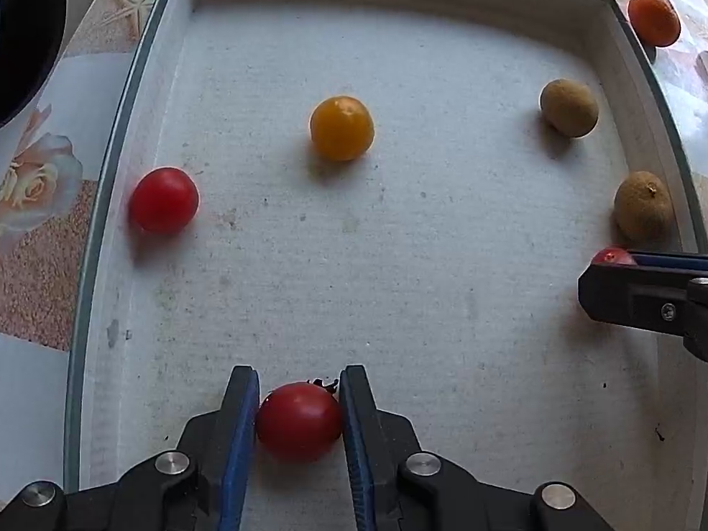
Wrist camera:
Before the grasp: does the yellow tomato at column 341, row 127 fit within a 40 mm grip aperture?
Yep
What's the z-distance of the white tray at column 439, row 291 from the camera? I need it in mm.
Roughly 139 mm
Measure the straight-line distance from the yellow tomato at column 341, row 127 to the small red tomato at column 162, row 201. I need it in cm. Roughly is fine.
Roughly 6 cm
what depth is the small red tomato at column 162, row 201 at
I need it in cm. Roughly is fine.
Roughly 13 cm
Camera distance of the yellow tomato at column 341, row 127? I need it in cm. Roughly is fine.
Roughly 14 cm
